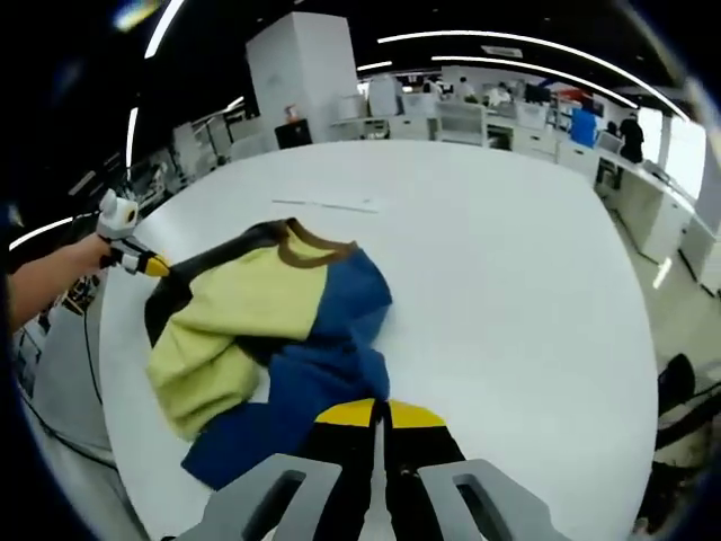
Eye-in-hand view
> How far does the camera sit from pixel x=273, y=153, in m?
1.100 m
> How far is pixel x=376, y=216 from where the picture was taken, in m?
0.361 m
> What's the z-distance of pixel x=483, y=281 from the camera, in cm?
23.4 cm
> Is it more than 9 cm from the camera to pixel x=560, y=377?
yes
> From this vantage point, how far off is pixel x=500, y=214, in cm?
32.6 cm
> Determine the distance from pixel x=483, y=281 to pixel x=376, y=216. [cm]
19.8 cm
